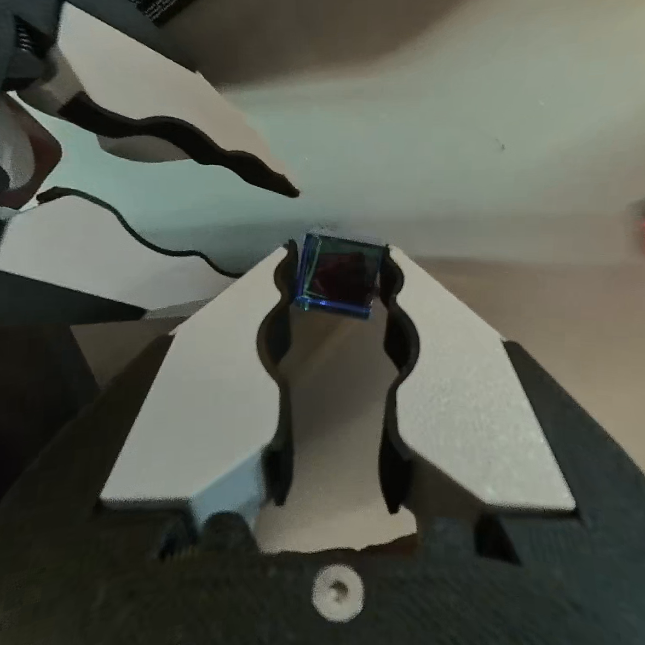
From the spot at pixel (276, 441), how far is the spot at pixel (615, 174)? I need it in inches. Close to 8.9 in.
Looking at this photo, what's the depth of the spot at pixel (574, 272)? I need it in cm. I'd estimate 21.9 cm.
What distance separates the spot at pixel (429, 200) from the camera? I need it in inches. It's roughly 9.0 in from the lens.
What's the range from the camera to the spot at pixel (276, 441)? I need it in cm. Roughly 7.4 cm.
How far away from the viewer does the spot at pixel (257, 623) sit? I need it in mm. It's about 51 mm away.
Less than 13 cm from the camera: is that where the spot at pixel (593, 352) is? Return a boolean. False
